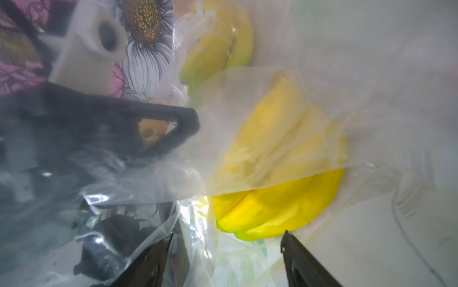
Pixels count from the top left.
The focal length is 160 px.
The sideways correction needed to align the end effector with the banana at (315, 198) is 3.1 inches to the right.
